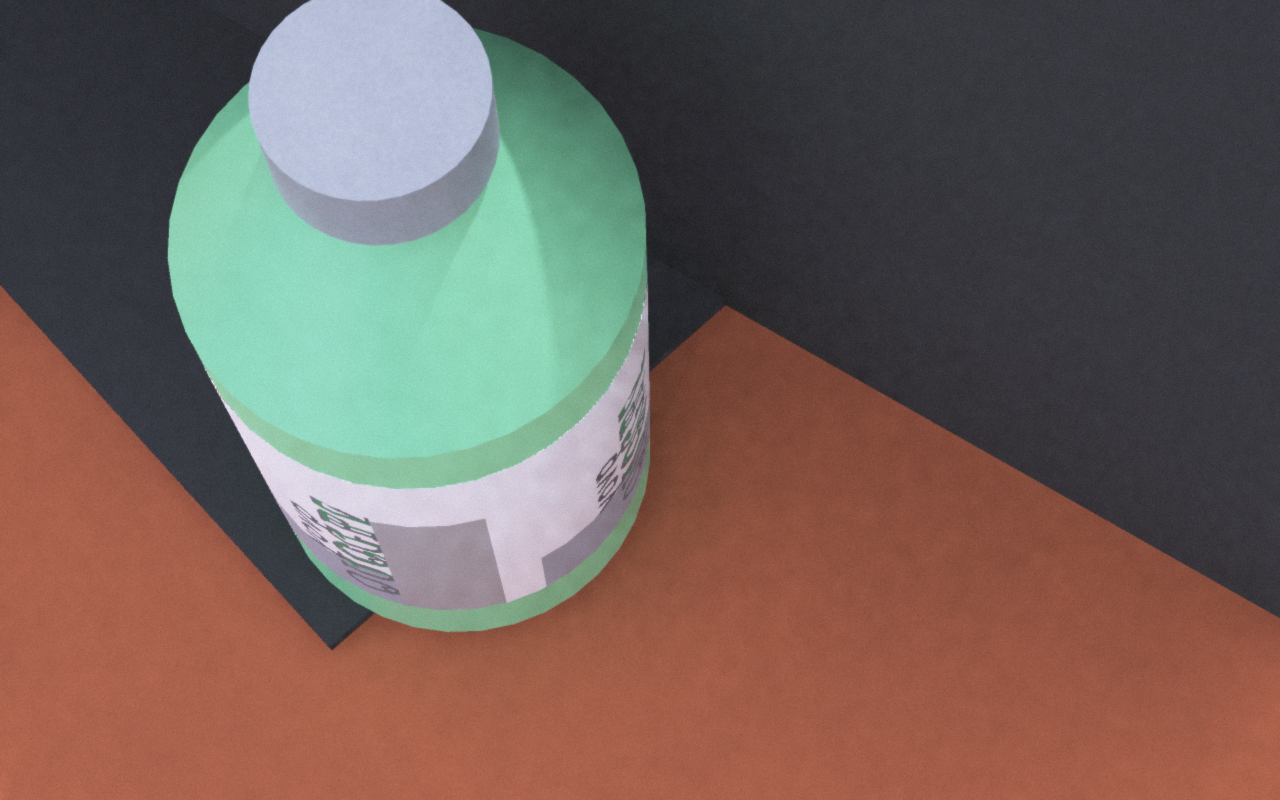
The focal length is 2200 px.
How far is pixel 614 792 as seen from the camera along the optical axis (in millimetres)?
378

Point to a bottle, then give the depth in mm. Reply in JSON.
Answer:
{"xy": [424, 308], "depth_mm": 285}

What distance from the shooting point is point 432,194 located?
10.55 inches

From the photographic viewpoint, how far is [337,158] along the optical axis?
10.50 inches

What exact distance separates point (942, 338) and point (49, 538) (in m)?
0.163

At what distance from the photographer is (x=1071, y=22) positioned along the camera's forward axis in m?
0.266

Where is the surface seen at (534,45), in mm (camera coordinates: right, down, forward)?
(-17, -58, 359)

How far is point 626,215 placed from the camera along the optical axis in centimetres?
30.5

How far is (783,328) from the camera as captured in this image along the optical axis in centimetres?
40.3

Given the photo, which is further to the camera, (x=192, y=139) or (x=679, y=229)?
(x=192, y=139)

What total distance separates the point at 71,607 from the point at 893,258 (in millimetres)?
158

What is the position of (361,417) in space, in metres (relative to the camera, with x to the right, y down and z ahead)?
(-0.037, 0.002, 0.294)

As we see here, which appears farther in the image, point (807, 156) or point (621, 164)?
point (807, 156)

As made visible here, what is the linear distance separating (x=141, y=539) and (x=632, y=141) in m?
0.114

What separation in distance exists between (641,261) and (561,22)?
0.058 m

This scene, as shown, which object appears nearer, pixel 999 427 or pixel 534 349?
pixel 534 349

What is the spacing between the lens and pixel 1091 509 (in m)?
0.394

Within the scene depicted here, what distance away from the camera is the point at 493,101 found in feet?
0.891
